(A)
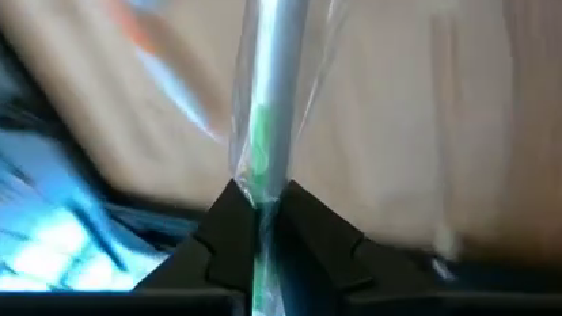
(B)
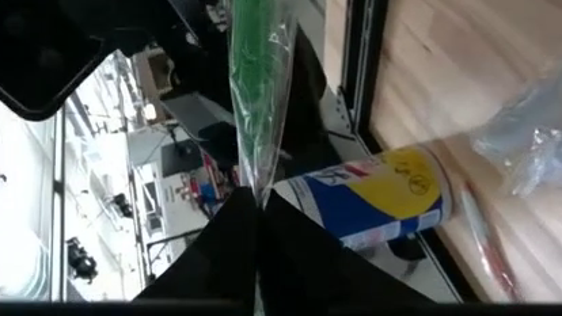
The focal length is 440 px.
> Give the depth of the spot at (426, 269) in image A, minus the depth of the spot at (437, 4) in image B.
-15.8 cm
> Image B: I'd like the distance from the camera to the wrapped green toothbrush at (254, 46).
about 9.1 cm
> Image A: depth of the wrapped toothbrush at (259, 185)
about 9.8 cm
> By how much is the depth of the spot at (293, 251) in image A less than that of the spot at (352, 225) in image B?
45.1 cm
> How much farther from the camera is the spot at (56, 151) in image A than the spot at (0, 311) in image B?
35.1 cm
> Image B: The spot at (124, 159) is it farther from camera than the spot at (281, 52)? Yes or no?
yes
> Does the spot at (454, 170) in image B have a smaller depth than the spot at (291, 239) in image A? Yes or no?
no
